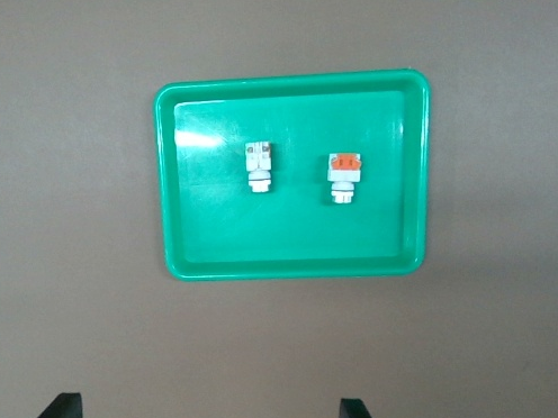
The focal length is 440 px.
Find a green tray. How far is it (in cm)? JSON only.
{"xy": [226, 232], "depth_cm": 59.3}
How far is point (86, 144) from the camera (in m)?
0.580
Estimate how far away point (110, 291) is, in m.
0.621
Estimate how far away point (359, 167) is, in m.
0.535
